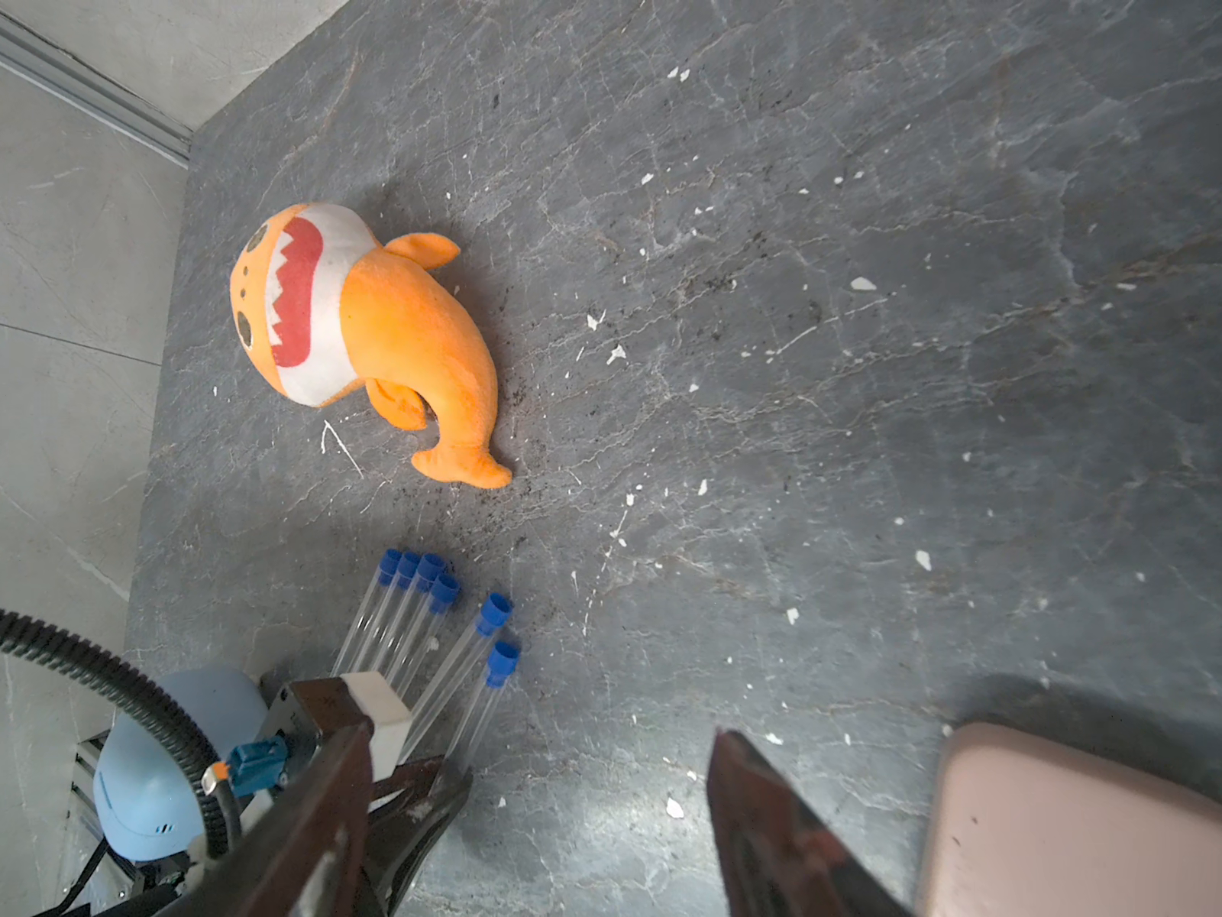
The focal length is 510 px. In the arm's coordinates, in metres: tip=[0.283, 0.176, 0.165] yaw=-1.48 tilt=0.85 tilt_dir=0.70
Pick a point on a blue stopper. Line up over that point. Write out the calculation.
Blue stopper: at (507, 654)
Going straight down, the gripper lands at: (742, 650)
Error right in the image ≈ -0.122 m
Error up in the image ≈ -0.011 m
Image right, in the arm's axes = (cos(yaw), sin(yaw)) = (cos(-1.48), sin(-1.48)) = (0.091, -0.996)
Image up, in the arm's axes = (-sin(yaw), cos(yaw)) = (0.996, 0.091)
Move = error right × image right + error up × image up = -0.122 × (0.091, -0.996) + (-0.011) × (0.996, 0.091) = (-0.022, 0.121) m
Target = tip + move = (0.283, 0.176) + (-0.022, 0.121) = (0.261, 0.297) m
Distance to move = √((-0.022)² + 0.121²) = 0.123 m
Lined up already (within 0.02 m)? 0.123 ≥ 0.02, so no
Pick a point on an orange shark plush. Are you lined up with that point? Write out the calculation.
Orange shark plush: at (350, 319)
Going straight down, the gripper lands at: (742, 650)
Error right in the image ≈ -0.186 m
Error up in the image ≈ 0.161 m
Image right, in the arm's axes = (cos(yaw), sin(yaw)) = (cos(-1.48), sin(-1.48)) = (0.091, -0.996)
Image up, in the arm's axes = (-sin(yaw), cos(yaw)) = (0.996, 0.091)
Move = error right × image right + error up × image up = -0.186 × (0.091, -0.996) + 0.161 × (0.996, 0.091) = (0.143, 0.200) m
Target = tip + move = (0.283, 0.176) + (0.143, 0.200) = (0.426, 0.376) m
Distance to move = √(0.143² + 0.200²) = 0.246 m
Lined up (within 0.02 m)? 0.246 ≥ 0.02, so no
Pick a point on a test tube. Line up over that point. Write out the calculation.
Test tube: at (380, 587)
Going straight down, the gripper lands at: (742, 650)
Error right in the image ≈ -0.230 m
Error up in the image ≈ 0.020 m
Image right, in the arm's axes = (cos(yaw), sin(yaw)) = (cos(-1.48), sin(-1.48)) = (0.091, -0.996)
Image up, in the arm's axes = (-sin(yaw), cos(yaw)) = (0.996, 0.091)
Move = error right × image right + error up × image up = -0.230 × (0.091, -0.996) + 0.020 × (0.996, 0.091) = (-0.001, 0.231) m
Target = tip + move = (0.283, 0.176) + (-0.001, 0.231) = (0.282, 0.407) m
Distance to move = √((-0.001)² + 0.231²) = 0.231 m
Lined up already (within 0.02 m)? 0.231 ≥ 0.02, so no
